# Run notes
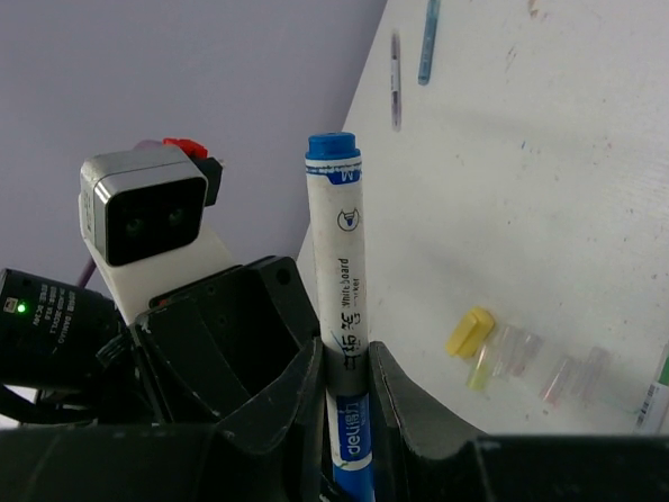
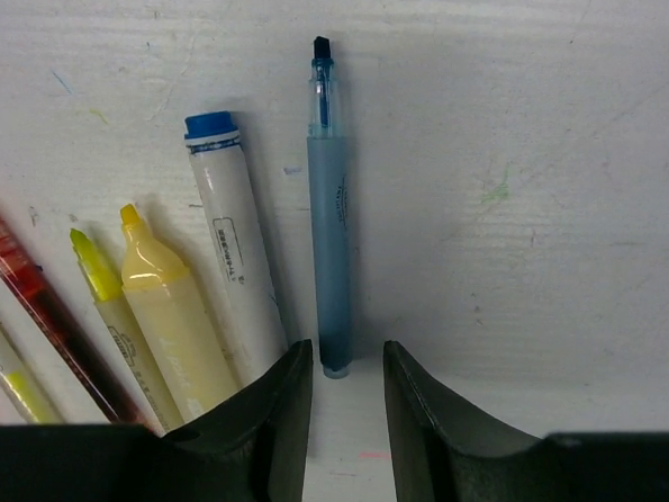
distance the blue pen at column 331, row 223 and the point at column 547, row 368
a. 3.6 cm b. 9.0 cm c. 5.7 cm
b. 9.0 cm
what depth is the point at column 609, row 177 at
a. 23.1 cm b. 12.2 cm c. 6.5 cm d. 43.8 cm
b. 12.2 cm
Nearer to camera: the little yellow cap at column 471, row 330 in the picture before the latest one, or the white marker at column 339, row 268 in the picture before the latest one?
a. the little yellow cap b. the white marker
b. the white marker
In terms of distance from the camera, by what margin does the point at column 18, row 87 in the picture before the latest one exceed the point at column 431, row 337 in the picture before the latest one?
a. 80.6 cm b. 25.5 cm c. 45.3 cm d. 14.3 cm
d. 14.3 cm
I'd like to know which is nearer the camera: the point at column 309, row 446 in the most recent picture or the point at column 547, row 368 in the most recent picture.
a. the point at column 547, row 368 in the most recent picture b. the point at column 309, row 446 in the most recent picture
a. the point at column 547, row 368 in the most recent picture
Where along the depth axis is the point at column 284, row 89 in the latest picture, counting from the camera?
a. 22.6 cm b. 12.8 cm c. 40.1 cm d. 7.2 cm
b. 12.8 cm
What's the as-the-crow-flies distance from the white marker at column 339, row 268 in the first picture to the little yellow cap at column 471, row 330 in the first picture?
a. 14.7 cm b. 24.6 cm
b. 24.6 cm
